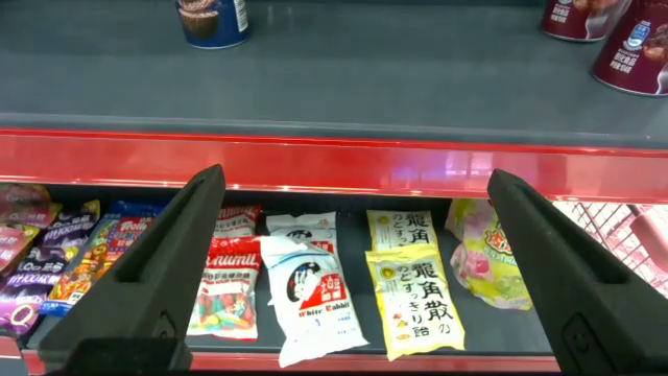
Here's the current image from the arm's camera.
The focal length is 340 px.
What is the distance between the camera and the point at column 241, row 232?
Around 576 mm.
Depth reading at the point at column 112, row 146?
Around 217 mm.
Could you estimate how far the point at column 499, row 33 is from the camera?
Around 331 mm.
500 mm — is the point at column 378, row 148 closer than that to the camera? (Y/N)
Y.
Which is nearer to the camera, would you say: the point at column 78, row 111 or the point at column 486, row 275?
The point at column 78, row 111.
